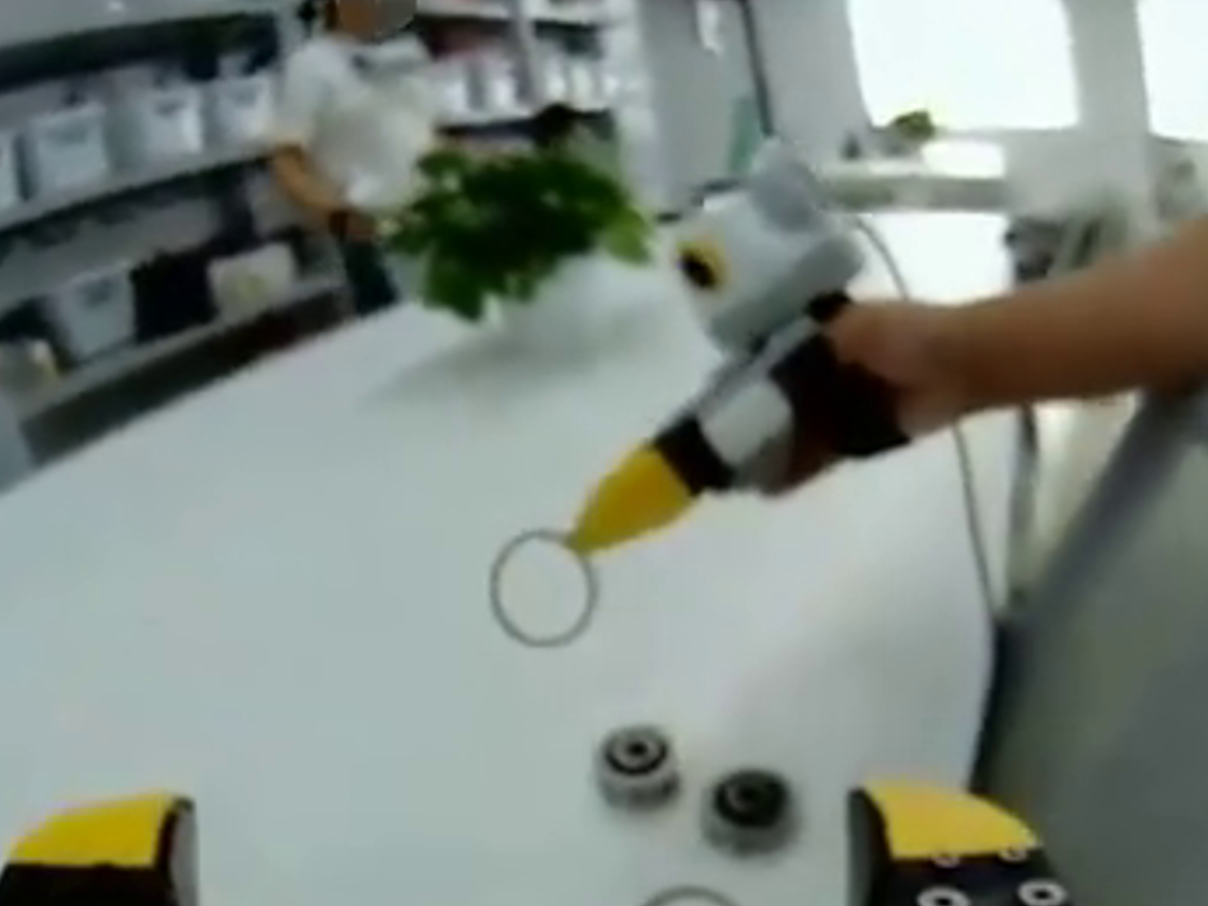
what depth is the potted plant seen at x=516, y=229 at 89.7 cm.
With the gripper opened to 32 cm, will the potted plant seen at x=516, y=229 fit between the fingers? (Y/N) Y
